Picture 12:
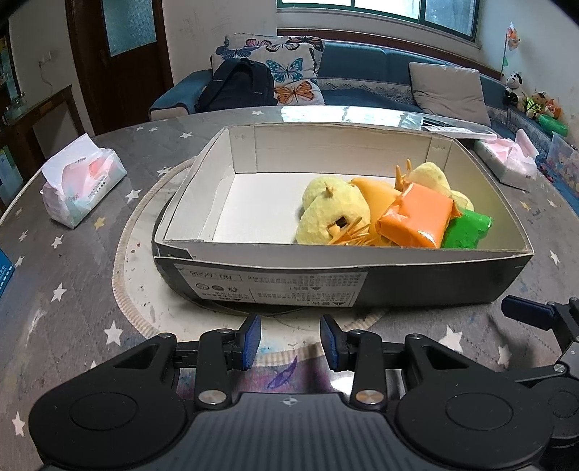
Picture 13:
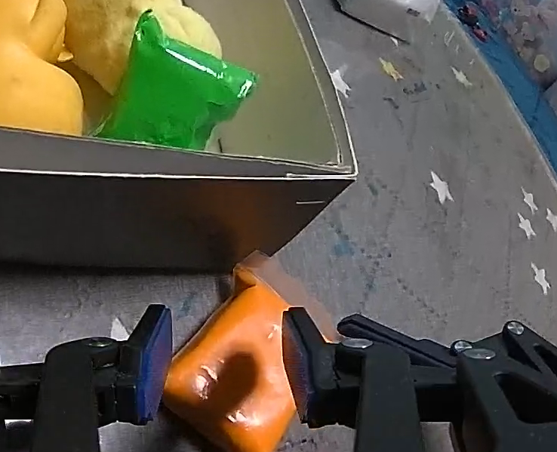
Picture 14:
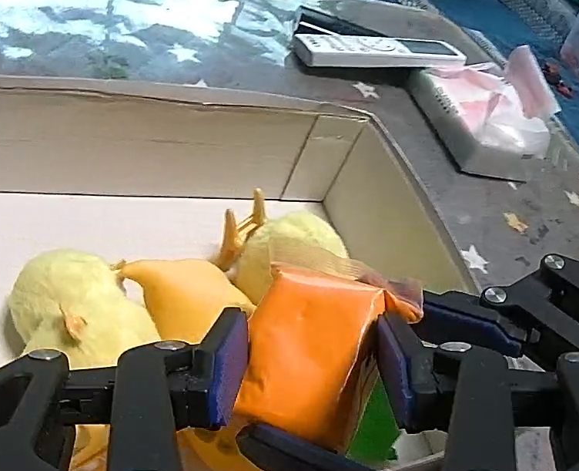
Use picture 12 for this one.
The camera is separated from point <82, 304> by 20 centimeters.
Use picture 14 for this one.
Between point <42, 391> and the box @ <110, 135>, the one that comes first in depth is point <42, 391>.
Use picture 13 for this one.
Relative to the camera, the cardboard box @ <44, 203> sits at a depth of 13 centimeters.
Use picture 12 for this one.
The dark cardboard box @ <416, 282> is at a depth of 16 centimeters.
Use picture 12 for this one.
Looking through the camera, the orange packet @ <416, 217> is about 17 centimeters away.
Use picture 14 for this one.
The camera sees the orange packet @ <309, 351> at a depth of 15 centimeters.
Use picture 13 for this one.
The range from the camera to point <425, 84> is 43 centimeters.
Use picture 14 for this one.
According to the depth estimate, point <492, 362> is 10 centimeters from the camera.
